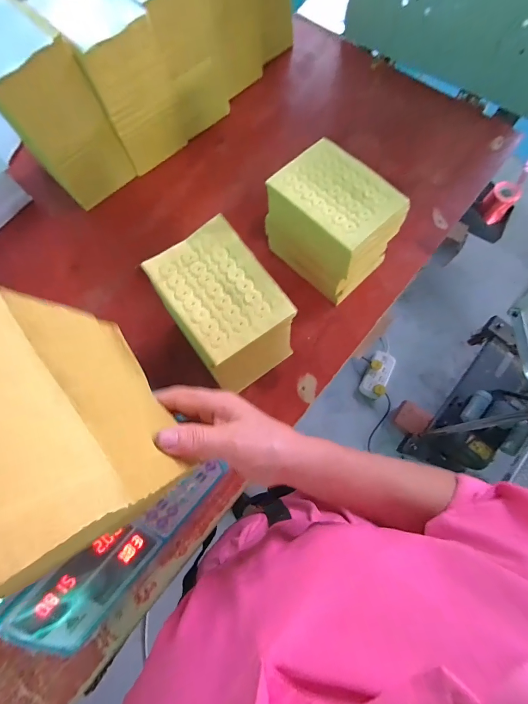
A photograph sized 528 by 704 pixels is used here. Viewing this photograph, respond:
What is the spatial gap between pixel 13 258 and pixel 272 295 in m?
0.505

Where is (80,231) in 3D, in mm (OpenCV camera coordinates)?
(-340, -222, 591)

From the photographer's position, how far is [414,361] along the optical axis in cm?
139.5

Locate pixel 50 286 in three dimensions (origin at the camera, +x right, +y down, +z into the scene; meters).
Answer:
(-0.372, -0.114, 0.555)

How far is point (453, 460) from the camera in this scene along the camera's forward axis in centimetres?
107.4

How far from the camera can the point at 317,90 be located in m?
0.718

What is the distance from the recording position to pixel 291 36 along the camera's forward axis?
2.246 feet

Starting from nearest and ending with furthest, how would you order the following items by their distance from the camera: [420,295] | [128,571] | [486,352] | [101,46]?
1. [128,571]
2. [101,46]
3. [486,352]
4. [420,295]

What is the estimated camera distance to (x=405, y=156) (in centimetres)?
64.1

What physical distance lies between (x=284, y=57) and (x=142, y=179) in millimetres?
427

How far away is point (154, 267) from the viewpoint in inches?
15.27

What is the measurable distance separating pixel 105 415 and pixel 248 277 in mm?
234

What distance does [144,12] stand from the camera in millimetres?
458

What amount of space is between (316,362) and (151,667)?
15.13 inches

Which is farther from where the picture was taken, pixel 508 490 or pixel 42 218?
pixel 42 218

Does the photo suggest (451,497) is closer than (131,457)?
No

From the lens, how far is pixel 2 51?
42.0 cm

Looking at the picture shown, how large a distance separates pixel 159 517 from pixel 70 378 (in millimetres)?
271

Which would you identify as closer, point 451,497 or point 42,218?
point 451,497

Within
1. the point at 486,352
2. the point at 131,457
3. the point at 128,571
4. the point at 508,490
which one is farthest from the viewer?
the point at 486,352

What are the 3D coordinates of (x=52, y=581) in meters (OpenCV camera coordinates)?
(-0.241, 0.261, 0.363)

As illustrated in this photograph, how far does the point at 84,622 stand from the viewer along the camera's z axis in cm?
38.2

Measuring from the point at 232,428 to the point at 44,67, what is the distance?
0.537 metres
